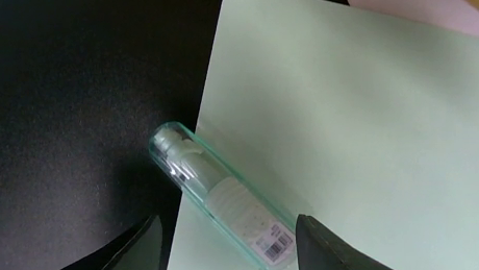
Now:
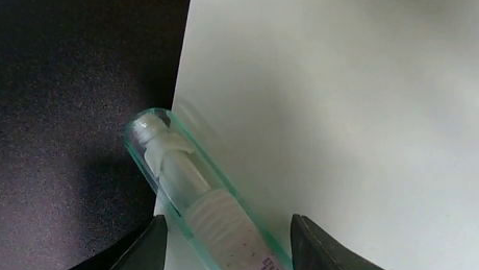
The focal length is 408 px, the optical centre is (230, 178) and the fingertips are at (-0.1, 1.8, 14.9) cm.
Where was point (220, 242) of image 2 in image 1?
[235, 217]
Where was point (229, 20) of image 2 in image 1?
[245, 48]
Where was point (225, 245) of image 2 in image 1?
[240, 219]
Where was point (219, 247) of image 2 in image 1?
[235, 222]
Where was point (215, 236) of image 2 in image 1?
[230, 213]
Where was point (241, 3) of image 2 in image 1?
[254, 35]
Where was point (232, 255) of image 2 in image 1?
[246, 227]
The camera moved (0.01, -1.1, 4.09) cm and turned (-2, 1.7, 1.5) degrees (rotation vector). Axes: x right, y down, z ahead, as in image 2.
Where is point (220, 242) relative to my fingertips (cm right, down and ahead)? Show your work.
Match in image 1: (235, 217)
Lens distortion: small
Corrected for the turn = (235, 217) rotated by (2, -1.7, -1.5) degrees = (224, 203)
Disparity in y = 203 - 242 = -39 px
Pixels from centre = 203 - 178 = 25 px
Depth = (focal length × move down - pixels from centre × move ahead) / disparity = (408 × (-1.1) - 25 × 4.09) / (-39) = (-448.8 - 102.25) / (-39) = -551.05 / (-39) = 14.1 cm
Right of the camera = (x - centre x) × depth / focal length = (220 - 230) × 14.1 / 408 = -0.3 cm
Down from the camera = (y - centre y) × depth / focal length = (242 - 178) × 14.1 / 408 = 2.2 cm
Offset = (right, down, depth) - fingertips = (-0.3, 2.2, 14.1) - (-0.1, 1.8, 14.9) = (-0.2, 0.4, -0.8) cm
Would closing now pinch that exact spot? yes
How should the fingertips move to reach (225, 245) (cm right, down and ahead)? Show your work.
Match in image 1: (240, 219)
Lens distortion: small
Corrected for the turn = (240, 219) rotated by (2, -1.7, -1.5) degrees = (229, 205)
Disparity in y = 205 - 245 = -40 px
Pixels from centre = 205 - 178 = 27 px
Depth = (focal length × move down - pixels from centre × move ahead) / disparity = (408 × (-1.1) - 27 × 4.09) / (-40) = (-448.8 - 110.43) / (-40) = -559.23 / (-40) = 14.0 cm
Right of the camera = (x - centre x) × depth / focal length = (225 - 230) × 14.0 / 408 = -0.2 cm
Down from the camera = (y - centre y) × depth / focal length = (245 - 178) × 14.0 / 408 = 2.3 cm
Offset = (right, down, depth) - fingertips = (-0.2, 2.3, 14.0) - (-0.1, 1.8, 14.9) = (-0.1, 0.5, -0.9) cm
Would closing now pinch that exact spot? yes
